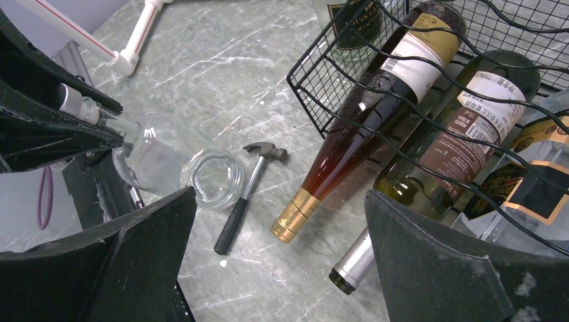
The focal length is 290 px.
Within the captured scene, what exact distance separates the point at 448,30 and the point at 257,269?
0.364m

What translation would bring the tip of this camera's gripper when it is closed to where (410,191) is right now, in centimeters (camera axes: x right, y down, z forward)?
(12.1, 1.2, 12.8)

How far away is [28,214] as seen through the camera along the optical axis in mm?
562

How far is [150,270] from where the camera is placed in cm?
10.3

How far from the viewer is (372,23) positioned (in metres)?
0.368

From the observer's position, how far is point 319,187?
32.9cm

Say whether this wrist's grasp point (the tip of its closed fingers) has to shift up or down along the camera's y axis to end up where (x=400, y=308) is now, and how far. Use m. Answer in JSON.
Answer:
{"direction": "down", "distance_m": 0.033}

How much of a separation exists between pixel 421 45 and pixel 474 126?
10.8 centimetres

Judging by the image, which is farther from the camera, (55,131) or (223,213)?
(223,213)

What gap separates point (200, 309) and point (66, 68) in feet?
2.182

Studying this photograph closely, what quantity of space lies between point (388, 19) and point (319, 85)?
12.6cm

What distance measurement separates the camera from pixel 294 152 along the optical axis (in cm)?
41.4

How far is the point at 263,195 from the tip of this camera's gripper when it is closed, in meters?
0.263

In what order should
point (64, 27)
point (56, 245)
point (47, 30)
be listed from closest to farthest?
point (56, 245)
point (64, 27)
point (47, 30)

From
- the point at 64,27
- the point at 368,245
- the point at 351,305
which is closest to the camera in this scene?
the point at 368,245

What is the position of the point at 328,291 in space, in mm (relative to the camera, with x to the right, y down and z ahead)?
(45, 154, 339)

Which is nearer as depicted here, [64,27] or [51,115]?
[51,115]

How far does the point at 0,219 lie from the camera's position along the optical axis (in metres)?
0.585

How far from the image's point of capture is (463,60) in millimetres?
376

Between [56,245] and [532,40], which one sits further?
[532,40]

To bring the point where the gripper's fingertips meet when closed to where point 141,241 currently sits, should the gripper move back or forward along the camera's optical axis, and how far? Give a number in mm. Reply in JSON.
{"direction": "back", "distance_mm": 52}

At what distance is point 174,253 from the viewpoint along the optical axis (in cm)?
12.3

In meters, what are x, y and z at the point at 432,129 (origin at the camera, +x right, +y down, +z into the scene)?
(0.141, -0.029, 0.286)

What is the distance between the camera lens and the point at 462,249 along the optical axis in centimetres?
7.2

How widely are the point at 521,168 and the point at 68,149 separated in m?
0.386

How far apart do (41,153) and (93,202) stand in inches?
12.91

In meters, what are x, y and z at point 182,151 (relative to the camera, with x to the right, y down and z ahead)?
(-0.122, -0.009, 0.330)
